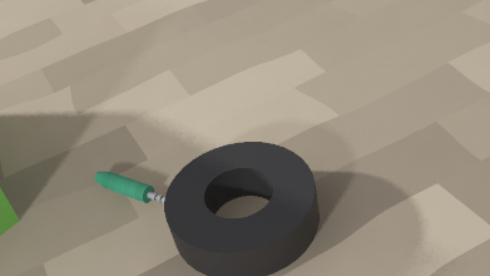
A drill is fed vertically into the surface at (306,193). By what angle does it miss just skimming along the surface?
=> around 89 degrees
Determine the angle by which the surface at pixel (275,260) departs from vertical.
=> around 0 degrees
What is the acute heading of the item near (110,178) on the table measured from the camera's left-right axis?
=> around 31 degrees
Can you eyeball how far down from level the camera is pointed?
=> around 39 degrees
